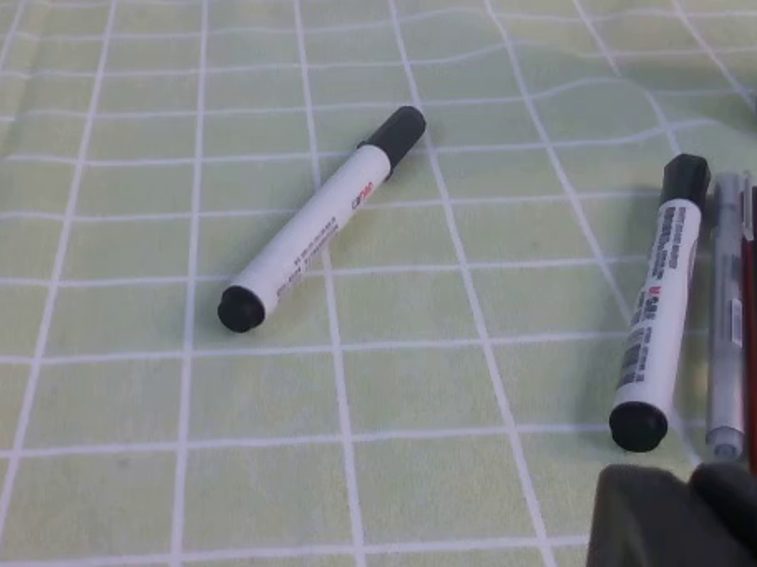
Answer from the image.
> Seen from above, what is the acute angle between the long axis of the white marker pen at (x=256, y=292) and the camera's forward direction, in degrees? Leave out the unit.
24
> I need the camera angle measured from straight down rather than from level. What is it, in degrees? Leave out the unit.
52
